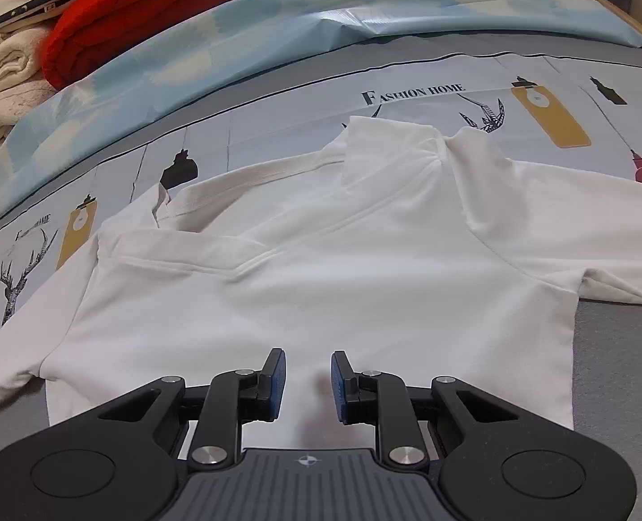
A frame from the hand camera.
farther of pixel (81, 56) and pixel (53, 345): pixel (81, 56)
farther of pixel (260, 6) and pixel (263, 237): pixel (260, 6)
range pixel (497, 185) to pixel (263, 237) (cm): 20.4
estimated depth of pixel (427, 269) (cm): 23.7
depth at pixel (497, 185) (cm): 24.8
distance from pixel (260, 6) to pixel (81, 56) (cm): 38.2
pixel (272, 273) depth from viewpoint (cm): 26.2
